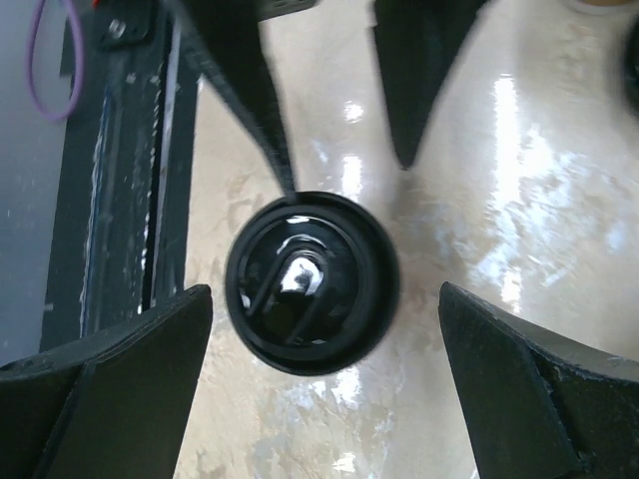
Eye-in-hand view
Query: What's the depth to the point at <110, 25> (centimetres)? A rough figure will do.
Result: Approx. 38 centimetres.
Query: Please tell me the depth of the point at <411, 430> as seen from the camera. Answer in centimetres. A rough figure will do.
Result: Approx. 26 centimetres.
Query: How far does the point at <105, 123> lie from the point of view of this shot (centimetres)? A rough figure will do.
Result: Approx. 38 centimetres.
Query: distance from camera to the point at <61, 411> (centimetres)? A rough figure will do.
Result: Approx. 7 centimetres.
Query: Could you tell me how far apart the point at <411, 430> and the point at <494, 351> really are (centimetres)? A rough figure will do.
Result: Approx. 18 centimetres.
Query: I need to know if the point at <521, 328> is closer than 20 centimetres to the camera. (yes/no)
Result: Yes.
